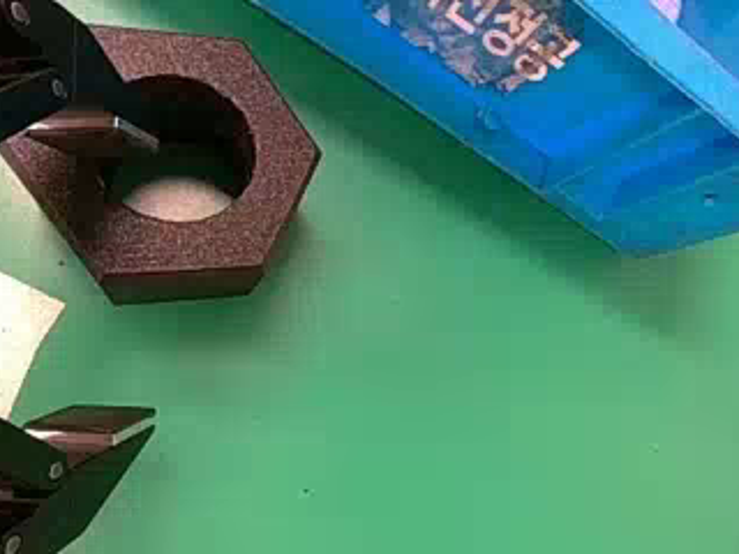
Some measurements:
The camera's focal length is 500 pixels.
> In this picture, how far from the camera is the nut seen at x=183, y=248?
15.7 centimetres.
